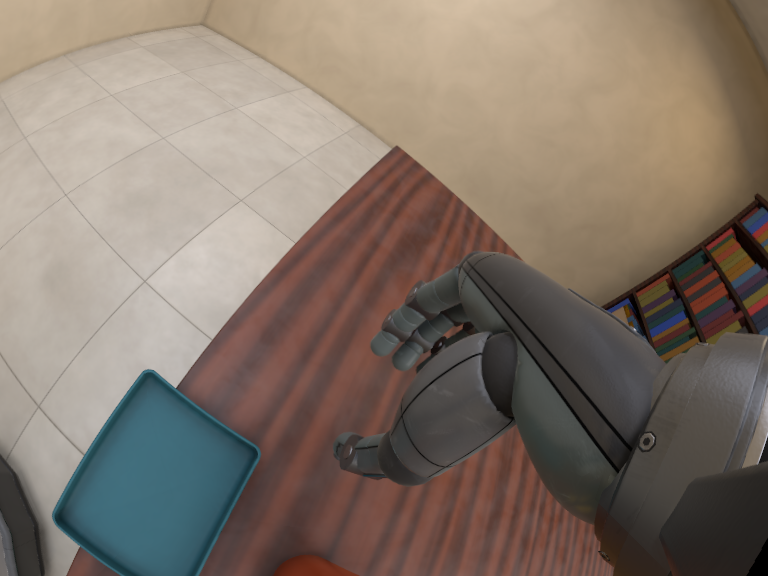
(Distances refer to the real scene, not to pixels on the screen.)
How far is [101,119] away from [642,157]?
3.577 m

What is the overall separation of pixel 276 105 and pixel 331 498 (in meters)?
2.301

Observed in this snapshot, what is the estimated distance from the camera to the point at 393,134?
234.2 cm

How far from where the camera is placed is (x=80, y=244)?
2.500 feet

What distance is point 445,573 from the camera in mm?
270

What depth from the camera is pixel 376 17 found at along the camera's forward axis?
1.712m

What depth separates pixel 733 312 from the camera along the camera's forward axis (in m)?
1.075

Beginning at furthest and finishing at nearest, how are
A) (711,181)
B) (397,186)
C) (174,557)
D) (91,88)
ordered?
1. (711,181)
2. (91,88)
3. (397,186)
4. (174,557)

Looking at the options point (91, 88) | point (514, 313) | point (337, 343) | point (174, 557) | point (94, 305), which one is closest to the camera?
point (514, 313)

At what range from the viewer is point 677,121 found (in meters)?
1.369

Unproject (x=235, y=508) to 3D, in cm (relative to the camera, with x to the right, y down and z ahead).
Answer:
(-13.4, 20.0, 21.1)

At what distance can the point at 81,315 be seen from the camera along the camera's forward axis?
0.686 metres

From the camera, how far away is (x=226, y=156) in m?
1.381

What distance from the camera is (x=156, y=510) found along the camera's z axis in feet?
0.545

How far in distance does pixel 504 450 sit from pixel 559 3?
2.536 meters

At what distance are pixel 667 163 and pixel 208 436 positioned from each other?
300.1 cm

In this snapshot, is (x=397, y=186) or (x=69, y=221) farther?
(x=69, y=221)

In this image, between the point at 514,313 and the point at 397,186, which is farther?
the point at 397,186

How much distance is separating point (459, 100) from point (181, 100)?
6.281 ft

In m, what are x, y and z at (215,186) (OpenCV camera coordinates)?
(-0.787, -0.474, 1.259)

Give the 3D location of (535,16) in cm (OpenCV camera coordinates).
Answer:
(103.4, -185.3, 137.4)

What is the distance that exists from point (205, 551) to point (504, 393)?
0.278 m
